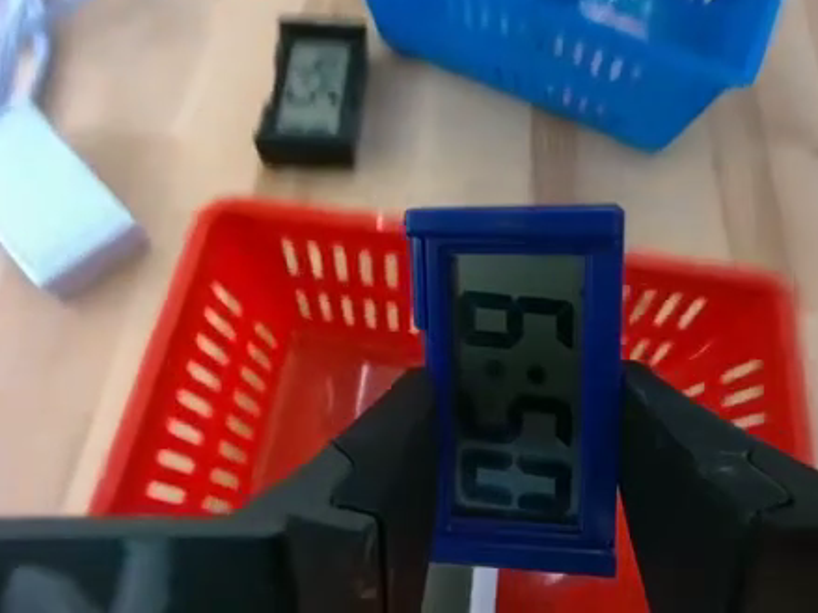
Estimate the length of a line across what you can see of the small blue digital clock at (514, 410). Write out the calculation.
Actual span ≈ 5.8 cm
Edge pixels: (514, 207), (514, 569)
Span in the image = 569 − 207 = 362 px
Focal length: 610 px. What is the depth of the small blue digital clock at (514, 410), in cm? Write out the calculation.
Depth = focal length × actual span ÷ span in the image = 610 × 5.8 ÷ 362 = 9.8 cm
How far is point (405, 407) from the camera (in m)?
0.084
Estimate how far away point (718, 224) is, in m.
0.230
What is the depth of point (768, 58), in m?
0.271
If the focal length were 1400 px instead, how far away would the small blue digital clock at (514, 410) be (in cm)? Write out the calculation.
Depth = focal length × actual span ÷ span in the image = 1400 × 5.8 ÷ 362 = 22.4 cm
